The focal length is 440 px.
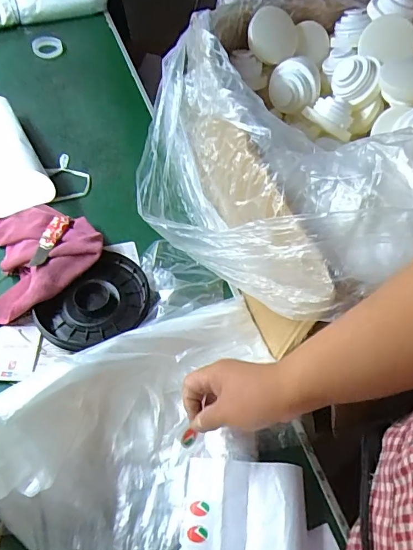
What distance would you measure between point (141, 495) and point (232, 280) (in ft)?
0.808

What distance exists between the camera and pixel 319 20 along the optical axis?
0.806 m

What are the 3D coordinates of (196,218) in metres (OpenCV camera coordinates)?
(-0.013, -0.080, 0.617)

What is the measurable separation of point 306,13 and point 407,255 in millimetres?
587

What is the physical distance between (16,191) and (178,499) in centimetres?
47.4

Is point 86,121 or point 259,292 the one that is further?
point 86,121

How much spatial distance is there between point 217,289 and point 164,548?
0.304 meters

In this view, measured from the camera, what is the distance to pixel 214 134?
598mm

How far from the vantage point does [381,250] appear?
0.406 m

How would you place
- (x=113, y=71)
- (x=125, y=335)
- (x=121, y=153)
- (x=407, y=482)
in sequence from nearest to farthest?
(x=407, y=482), (x=125, y=335), (x=121, y=153), (x=113, y=71)

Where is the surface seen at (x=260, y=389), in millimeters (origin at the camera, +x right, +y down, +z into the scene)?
(46, 97, 372)

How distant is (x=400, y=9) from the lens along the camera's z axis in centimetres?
75.1

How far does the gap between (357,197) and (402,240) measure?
6.2 centimetres

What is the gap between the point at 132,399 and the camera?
0.488 meters

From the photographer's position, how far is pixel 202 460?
0.462 m

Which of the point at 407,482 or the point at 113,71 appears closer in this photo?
the point at 407,482

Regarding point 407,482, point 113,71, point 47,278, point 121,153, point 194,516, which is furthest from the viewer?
point 113,71

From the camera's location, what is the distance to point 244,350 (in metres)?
0.532

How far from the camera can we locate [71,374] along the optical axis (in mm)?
428

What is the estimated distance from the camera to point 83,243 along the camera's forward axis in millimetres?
578

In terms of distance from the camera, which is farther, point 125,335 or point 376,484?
point 125,335

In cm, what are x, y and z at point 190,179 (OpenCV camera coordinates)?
(-2.4, -13.9, 64.2)

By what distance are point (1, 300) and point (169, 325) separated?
0.737 feet
